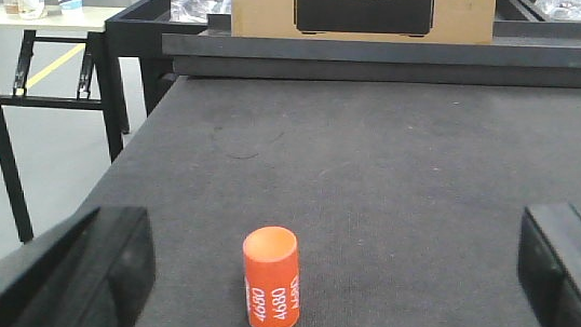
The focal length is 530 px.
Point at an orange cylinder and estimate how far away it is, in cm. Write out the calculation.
Position in the image: (270, 248)
Edges: (245, 282), (298, 278)
Apparent size = √((298 - 245)² + (282 - 278)²) = 53 px
True size ≈ 4.4 cm
Depth = focal length × true size / apparent size = 530 × 4.4 / 53 = 44.0 cm
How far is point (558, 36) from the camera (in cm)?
118.4
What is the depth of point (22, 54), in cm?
146.0
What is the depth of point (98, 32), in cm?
135.7
